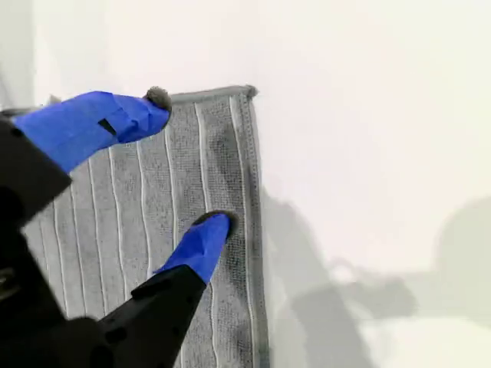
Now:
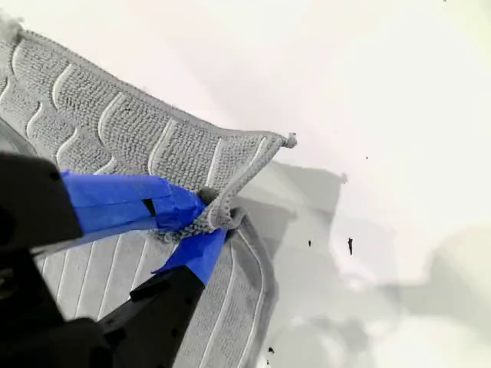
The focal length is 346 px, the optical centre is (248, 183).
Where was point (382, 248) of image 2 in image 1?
out of view
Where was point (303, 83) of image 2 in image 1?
out of view
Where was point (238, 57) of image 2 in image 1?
out of view
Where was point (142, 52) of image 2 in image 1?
out of view
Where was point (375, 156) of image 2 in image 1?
out of view
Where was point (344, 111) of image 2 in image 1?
out of view
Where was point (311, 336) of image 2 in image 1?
out of view
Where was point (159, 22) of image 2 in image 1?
out of view
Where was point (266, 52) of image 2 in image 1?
out of view
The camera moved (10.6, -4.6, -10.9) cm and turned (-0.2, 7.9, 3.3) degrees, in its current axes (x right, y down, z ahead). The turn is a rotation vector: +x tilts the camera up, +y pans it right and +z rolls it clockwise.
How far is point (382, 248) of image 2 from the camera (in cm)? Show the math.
Match in image 1: out of view, so can't triangulate
Estimated depth ≈ 18.1 cm
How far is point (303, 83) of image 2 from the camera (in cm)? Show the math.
Match in image 1: out of view, so can't triangulate
Estimated depth ≈ 18.9 cm
